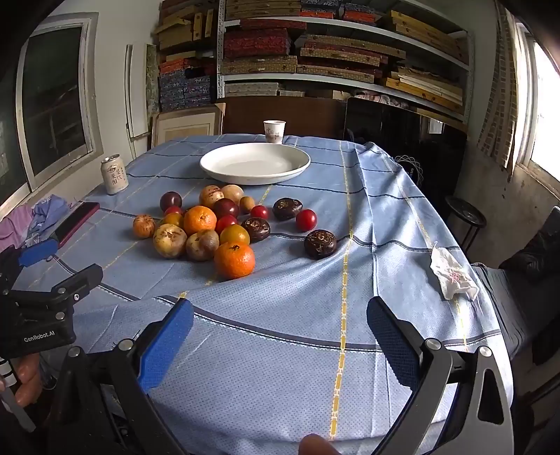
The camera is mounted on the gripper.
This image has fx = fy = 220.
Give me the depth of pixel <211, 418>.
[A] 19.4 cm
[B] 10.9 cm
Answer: B
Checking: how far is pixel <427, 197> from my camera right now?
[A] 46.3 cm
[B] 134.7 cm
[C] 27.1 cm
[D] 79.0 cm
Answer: B
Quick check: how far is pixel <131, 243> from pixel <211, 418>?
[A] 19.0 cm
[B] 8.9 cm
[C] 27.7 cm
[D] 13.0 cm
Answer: C
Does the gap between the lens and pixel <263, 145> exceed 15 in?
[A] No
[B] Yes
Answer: B
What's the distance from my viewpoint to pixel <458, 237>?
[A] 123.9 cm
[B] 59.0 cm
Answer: A
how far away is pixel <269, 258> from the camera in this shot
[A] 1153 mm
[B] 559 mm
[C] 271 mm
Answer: C
